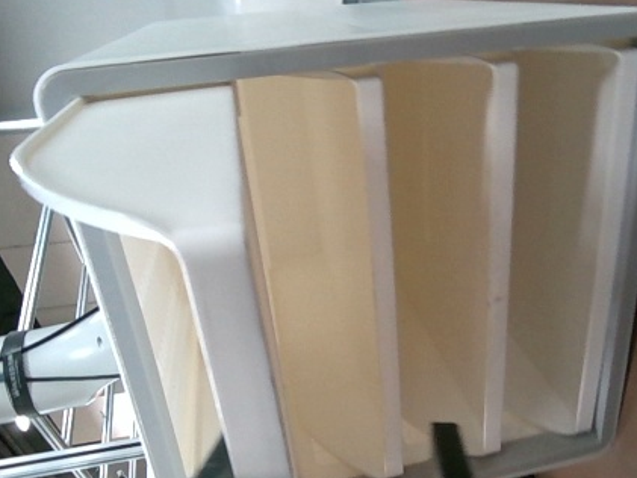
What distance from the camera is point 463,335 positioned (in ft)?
1.27

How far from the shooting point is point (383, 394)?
0.34 m

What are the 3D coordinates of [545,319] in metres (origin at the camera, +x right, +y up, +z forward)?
(0.163, -0.058, 0.405)

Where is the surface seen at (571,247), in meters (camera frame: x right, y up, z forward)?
(0.161, -0.005, 0.359)

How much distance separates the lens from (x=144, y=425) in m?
0.31

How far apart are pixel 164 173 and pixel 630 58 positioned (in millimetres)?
243

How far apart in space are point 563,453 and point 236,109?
1.025 ft

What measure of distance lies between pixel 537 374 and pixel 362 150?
24.9 centimetres

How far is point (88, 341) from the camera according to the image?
727mm

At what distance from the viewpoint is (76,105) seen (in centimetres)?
23.4

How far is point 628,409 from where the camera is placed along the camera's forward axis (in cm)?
35.6

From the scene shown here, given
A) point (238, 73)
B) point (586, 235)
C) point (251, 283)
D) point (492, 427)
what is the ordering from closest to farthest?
point (251, 283) < point (238, 73) < point (586, 235) < point (492, 427)

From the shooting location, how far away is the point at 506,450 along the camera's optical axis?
381 mm

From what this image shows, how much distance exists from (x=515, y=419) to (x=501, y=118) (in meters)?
0.22

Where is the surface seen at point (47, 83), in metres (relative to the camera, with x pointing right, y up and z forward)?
(-0.105, 0.061, 0.241)

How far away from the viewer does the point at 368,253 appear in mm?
309

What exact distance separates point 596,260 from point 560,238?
4.2 centimetres

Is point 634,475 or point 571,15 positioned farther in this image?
point 634,475

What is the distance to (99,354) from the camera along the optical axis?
0.72m

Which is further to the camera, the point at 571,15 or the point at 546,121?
the point at 546,121

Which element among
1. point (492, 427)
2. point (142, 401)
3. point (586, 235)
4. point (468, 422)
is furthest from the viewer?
point (468, 422)

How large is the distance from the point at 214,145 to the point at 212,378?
2.85 inches

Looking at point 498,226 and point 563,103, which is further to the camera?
point 563,103
